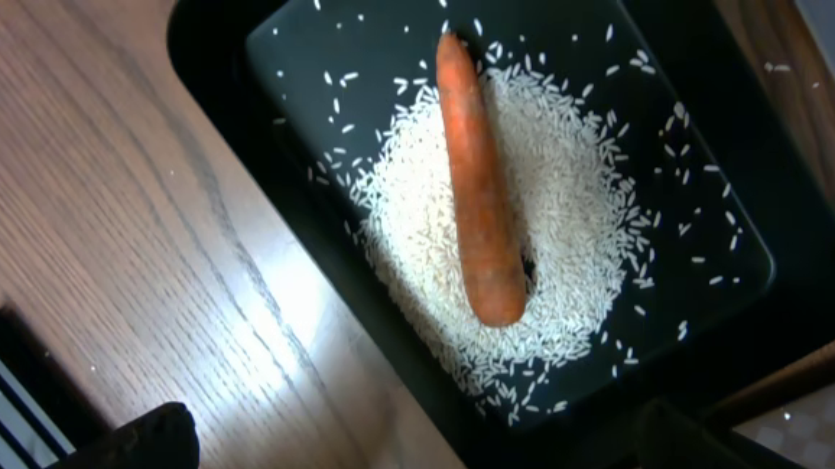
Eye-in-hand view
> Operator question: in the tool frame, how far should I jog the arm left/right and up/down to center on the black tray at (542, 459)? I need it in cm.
6.7 centimetres to the right / 12.4 centimetres down.
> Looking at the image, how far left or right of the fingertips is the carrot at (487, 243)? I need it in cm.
3.4 centimetres to the right.
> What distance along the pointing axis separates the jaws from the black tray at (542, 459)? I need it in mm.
99 millimetres.
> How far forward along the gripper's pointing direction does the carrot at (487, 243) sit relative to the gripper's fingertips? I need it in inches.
4.8 inches.
